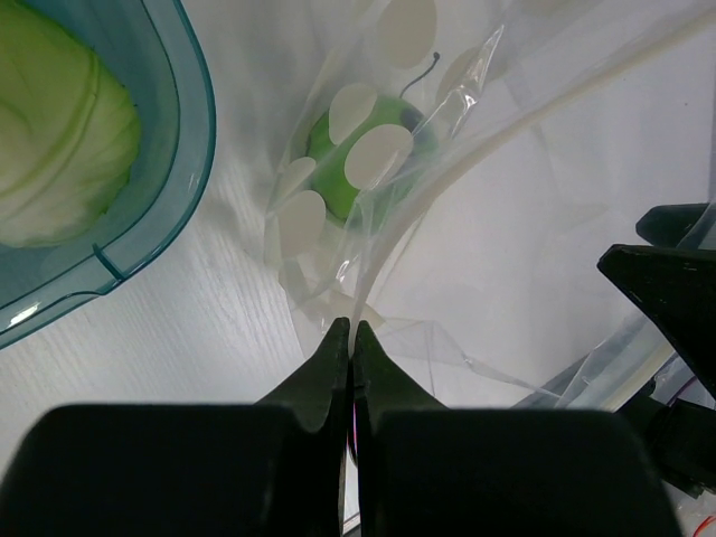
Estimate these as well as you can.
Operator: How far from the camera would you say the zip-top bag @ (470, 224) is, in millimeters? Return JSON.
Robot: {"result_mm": 377}
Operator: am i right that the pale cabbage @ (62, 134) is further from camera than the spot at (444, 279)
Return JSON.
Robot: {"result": false}
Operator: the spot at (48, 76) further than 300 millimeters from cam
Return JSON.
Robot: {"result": false}
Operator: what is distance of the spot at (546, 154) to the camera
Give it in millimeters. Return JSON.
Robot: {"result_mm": 403}
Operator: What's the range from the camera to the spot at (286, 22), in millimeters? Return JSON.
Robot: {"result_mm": 268}
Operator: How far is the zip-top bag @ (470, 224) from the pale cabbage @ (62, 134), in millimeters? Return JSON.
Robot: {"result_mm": 299}
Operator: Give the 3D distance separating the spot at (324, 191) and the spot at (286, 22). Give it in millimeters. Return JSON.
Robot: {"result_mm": 106}
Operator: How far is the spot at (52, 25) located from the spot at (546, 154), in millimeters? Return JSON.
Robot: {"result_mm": 375}
